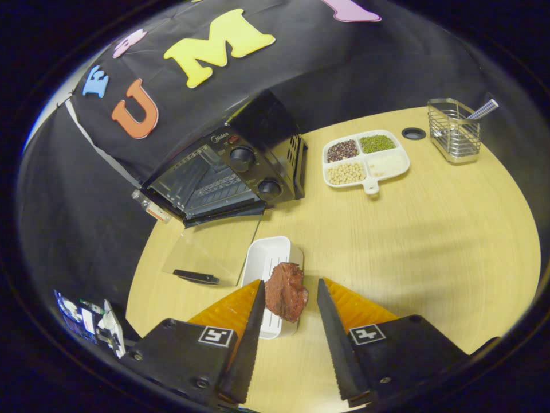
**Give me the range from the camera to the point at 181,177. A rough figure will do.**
About 473mm.

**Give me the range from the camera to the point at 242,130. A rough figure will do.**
About 227mm.

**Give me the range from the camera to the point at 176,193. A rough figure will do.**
About 449mm.

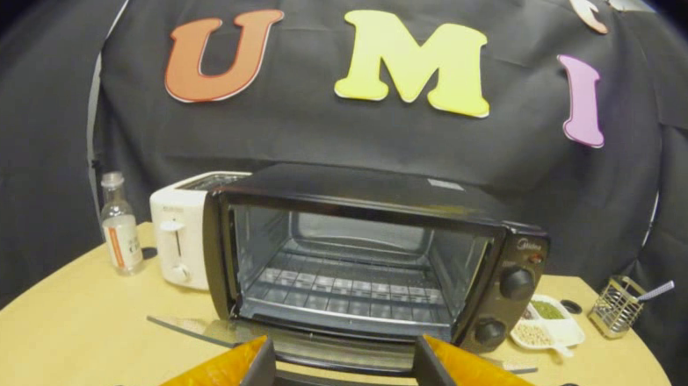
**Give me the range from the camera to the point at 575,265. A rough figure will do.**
About 645mm.

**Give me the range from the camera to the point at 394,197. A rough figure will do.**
About 278mm.

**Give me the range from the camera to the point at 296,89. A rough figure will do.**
About 616mm.

